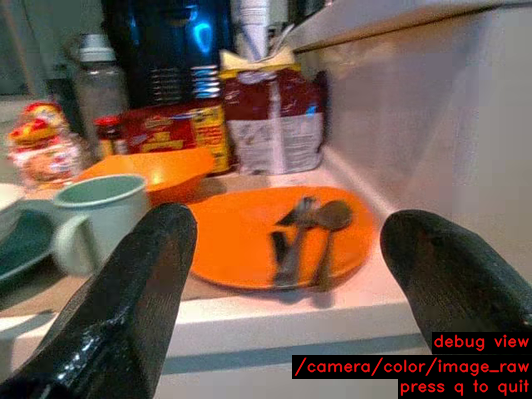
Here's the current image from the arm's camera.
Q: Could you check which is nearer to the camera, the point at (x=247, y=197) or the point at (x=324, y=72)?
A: That would be the point at (x=247, y=197).
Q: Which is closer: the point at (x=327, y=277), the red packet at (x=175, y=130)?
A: The point at (x=327, y=277) is nearer the lens.
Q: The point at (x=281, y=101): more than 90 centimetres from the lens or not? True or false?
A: false
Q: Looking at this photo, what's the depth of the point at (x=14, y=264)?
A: Close to 30.7 centimetres.
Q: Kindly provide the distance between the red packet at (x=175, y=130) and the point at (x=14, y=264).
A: My estimate is 30.4 centimetres.
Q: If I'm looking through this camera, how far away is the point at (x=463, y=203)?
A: Its depth is about 22.0 centimetres.
